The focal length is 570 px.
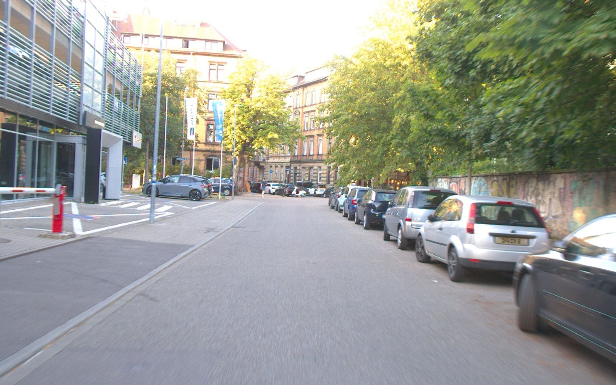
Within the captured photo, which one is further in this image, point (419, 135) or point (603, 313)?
point (419, 135)

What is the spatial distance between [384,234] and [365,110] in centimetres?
1300

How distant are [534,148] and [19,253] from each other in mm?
10932

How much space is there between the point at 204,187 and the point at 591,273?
33.9m

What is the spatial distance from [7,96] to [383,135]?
785 inches

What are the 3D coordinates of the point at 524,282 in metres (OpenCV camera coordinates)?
(2.56, 1.01, 6.78)

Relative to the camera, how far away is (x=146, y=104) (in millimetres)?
41507

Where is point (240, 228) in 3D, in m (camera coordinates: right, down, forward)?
(-2.36, 1.20, 20.01)

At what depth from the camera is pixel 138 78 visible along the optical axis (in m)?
42.7

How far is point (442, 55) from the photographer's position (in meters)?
15.5

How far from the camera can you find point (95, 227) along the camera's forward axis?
15785 millimetres

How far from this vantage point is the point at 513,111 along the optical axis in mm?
9993

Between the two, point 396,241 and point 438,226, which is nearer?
point 438,226

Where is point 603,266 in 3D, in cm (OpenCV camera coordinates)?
(255, 61, 495)

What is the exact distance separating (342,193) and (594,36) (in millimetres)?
25891

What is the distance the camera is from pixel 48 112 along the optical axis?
2122 cm

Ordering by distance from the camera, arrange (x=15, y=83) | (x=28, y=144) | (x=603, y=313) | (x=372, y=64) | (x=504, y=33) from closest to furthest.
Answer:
(x=603, y=313), (x=504, y=33), (x=15, y=83), (x=28, y=144), (x=372, y=64)

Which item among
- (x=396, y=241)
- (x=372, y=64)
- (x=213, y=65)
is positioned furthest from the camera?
(x=213, y=65)

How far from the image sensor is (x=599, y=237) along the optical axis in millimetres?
5363

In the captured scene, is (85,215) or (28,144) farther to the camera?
(28,144)

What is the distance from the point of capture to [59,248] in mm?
11552

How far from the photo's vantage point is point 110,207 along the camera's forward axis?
2327 centimetres

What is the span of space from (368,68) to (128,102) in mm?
18557
